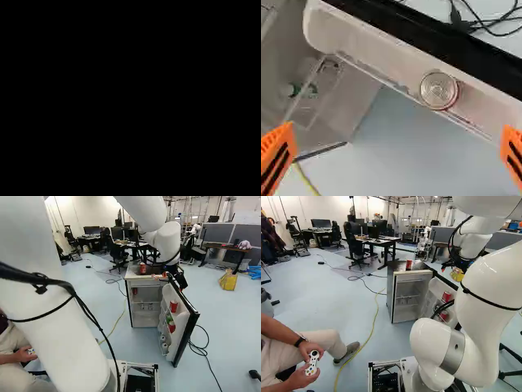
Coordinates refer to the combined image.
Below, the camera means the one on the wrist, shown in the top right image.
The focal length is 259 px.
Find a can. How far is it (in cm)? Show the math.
Position in the image: (439, 89)
Edge pixels: (419, 91), (458, 91)
Size in pixels = 458 − 419 = 39 px
True size ≈ 5.2 cm
Distance = focal length × true size / size in pixels = 259 × 5.2 / 39 = 34.5 cm
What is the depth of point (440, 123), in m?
1.053
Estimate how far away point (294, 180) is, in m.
1.162
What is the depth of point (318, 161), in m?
1.144
